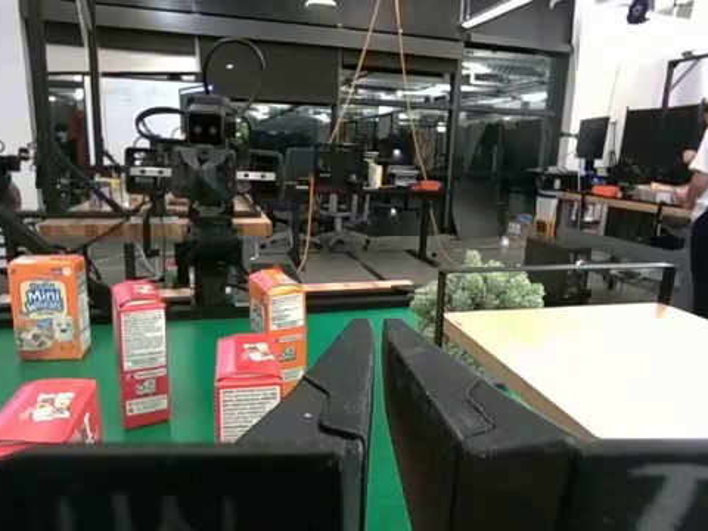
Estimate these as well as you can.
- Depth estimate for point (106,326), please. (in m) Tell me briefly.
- Point (106,326) appears at a camera distance of 0.696 m.
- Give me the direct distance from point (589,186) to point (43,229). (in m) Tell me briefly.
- The vector from point (589,186) to point (43,229) has a length of 3.643 m.
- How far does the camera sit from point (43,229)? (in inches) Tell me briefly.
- The distance from the camera to point (43,229) is 69.5 in.
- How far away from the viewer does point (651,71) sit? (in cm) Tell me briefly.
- Point (651,71) has a depth from the camera of 465.9 cm.
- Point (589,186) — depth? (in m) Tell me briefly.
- The estimated depth of point (589,186) from the camera is 3.793 m.
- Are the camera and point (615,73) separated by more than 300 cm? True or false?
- True
